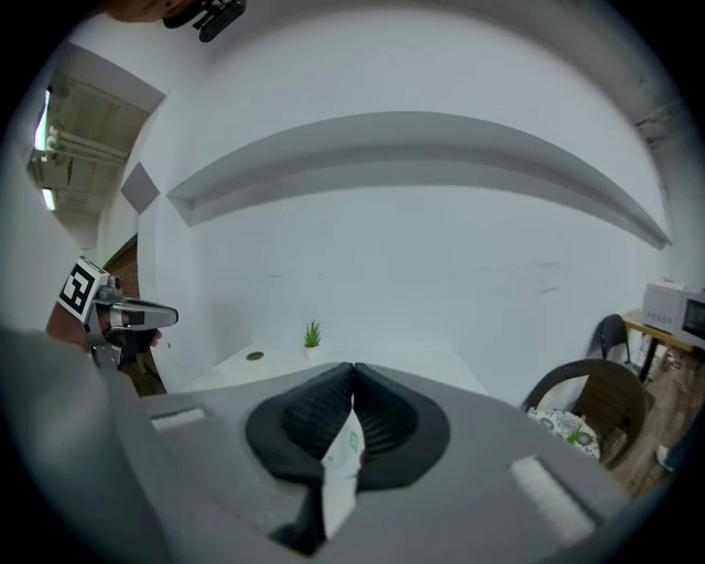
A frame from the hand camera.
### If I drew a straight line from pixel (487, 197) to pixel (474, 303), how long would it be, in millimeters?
375 mm

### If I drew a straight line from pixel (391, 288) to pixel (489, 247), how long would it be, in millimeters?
371 mm

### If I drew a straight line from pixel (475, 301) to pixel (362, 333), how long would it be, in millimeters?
404 mm

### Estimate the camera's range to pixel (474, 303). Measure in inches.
19.3 in

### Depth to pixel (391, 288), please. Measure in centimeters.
53.2 cm

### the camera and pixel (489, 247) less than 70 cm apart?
yes

